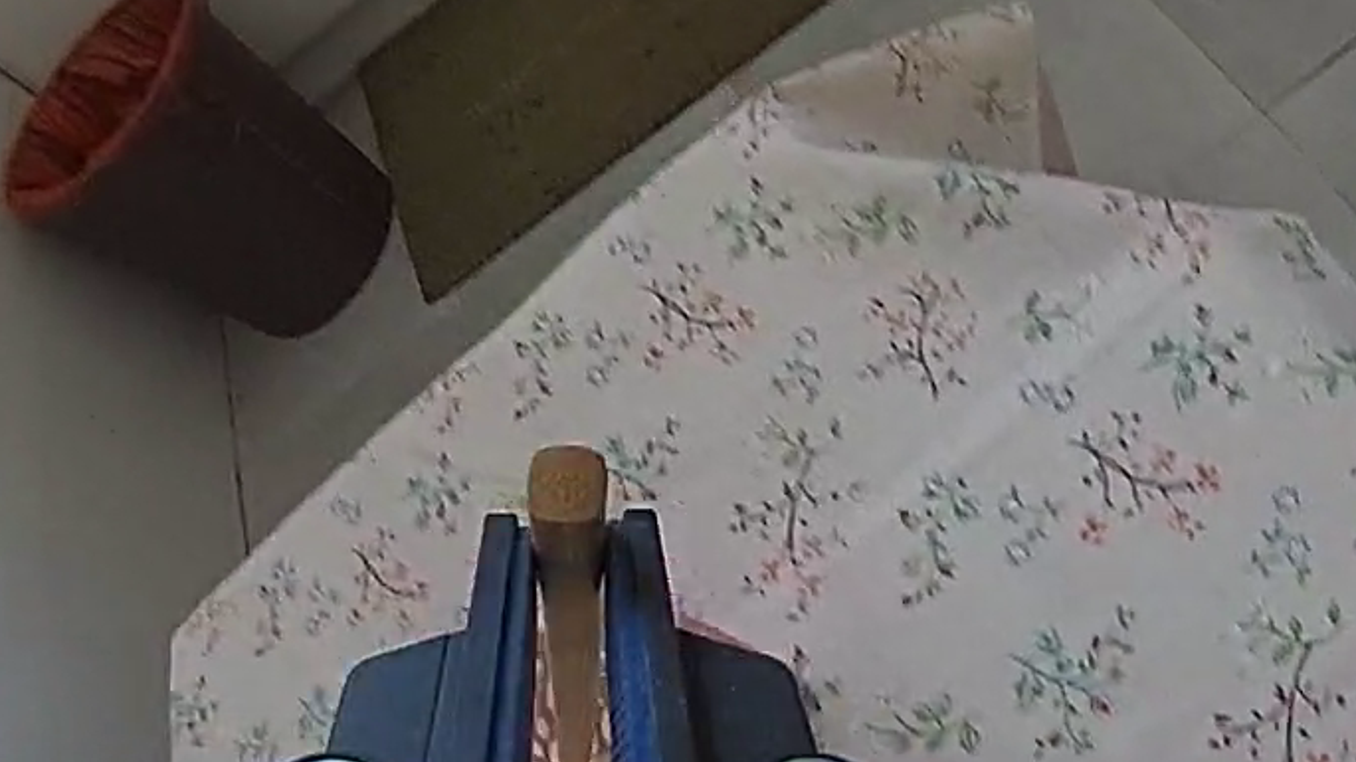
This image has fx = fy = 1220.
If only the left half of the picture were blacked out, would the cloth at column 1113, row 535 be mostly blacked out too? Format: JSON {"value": "no"}
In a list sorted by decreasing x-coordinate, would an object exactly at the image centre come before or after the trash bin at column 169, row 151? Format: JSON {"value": "before"}
